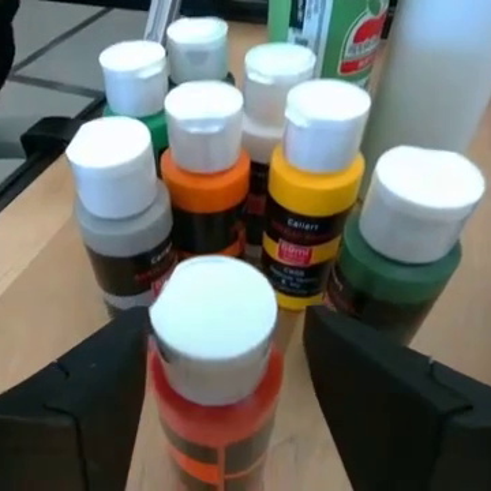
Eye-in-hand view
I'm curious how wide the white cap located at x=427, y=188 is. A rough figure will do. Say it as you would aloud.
twenty-six millimetres
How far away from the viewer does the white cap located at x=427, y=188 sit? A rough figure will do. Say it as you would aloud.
one hundred fifteen millimetres
